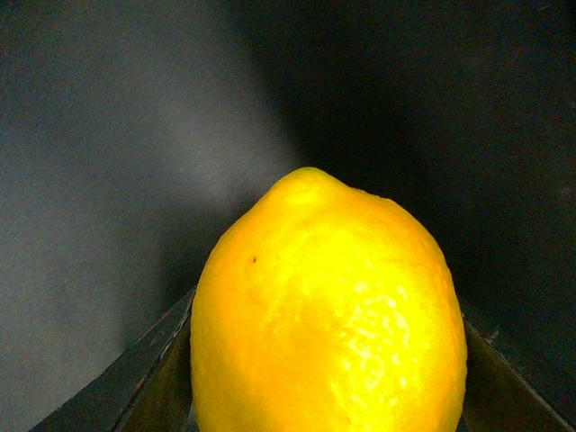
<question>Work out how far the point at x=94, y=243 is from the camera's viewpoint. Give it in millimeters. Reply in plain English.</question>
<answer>The point at x=94, y=243 is at a depth of 122 mm.</answer>
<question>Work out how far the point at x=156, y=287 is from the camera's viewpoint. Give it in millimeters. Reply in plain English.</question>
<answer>The point at x=156, y=287 is at a depth of 126 mm.</answer>
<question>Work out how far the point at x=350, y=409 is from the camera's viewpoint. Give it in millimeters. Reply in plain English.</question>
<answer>The point at x=350, y=409 is at a depth of 59 mm.</answer>
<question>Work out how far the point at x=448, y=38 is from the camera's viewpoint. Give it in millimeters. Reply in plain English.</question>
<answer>The point at x=448, y=38 is at a depth of 155 mm.</answer>
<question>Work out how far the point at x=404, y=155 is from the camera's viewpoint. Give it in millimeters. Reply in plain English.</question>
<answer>The point at x=404, y=155 is at a depth of 149 mm.</answer>
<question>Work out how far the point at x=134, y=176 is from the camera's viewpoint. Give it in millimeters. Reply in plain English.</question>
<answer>The point at x=134, y=176 is at a depth of 125 mm.</answer>
